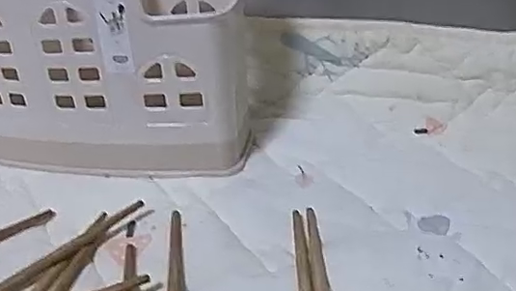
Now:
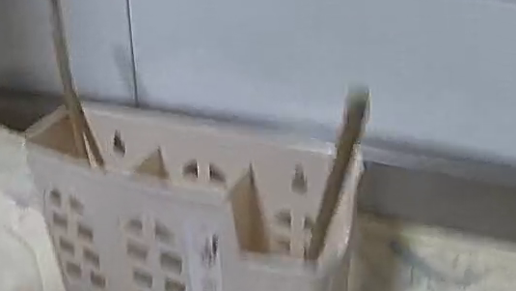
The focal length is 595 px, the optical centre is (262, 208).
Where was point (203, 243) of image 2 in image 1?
[111, 13]
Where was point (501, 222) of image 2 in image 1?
[379, 0]
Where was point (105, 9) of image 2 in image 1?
out of view
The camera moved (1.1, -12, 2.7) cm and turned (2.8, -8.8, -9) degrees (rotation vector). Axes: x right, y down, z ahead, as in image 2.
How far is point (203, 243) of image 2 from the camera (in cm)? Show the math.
Same point in image 1: (111, 13)
Lens distortion: too large to triangulate
Estimated depth ≈ 29.9 cm
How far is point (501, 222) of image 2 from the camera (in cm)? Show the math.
Same point in image 1: (379, 0)
Lens distortion: too large to triangulate
Estimated depth ≈ 36.7 cm
